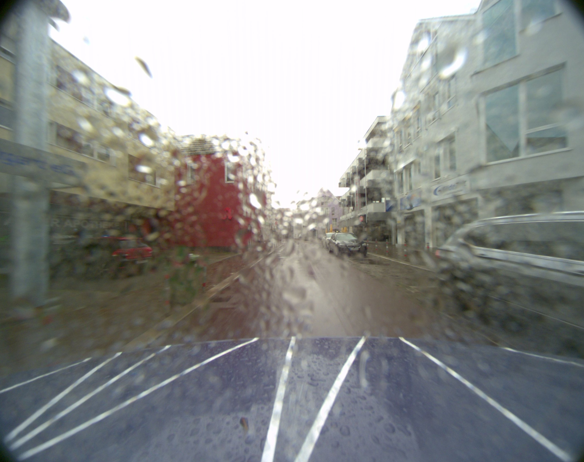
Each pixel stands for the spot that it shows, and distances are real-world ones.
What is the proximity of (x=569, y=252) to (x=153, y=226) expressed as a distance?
21.5 m

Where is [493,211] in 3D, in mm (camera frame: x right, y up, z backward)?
(8668, 831, -8906)

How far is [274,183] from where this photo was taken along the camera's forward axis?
32378 millimetres

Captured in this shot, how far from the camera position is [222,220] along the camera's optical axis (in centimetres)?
1752

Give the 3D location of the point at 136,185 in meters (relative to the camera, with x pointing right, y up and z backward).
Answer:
(-10.52, 3.10, -14.32)

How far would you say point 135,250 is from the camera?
820 centimetres

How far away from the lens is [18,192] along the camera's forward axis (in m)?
3.69

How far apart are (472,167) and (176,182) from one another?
20242 millimetres

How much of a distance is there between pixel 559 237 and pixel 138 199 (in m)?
18.4

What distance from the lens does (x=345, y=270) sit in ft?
28.5

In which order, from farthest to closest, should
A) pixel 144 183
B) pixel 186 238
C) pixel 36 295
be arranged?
1. pixel 186 238
2. pixel 144 183
3. pixel 36 295

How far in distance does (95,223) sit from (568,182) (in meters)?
20.0

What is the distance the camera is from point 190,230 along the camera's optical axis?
58.8 feet

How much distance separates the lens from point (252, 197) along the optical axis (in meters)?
21.0

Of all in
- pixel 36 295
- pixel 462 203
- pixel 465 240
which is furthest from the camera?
pixel 462 203

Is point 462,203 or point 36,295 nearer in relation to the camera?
point 36,295

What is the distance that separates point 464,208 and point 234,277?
15.0 metres

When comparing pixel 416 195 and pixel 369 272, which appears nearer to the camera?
pixel 369 272

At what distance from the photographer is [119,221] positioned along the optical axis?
1317cm

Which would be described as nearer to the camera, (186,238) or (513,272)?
(513,272)

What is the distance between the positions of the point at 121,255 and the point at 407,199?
700 inches

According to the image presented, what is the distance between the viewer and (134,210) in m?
18.0

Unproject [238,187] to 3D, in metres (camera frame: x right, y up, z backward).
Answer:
(-4.39, 3.59, -17.46)
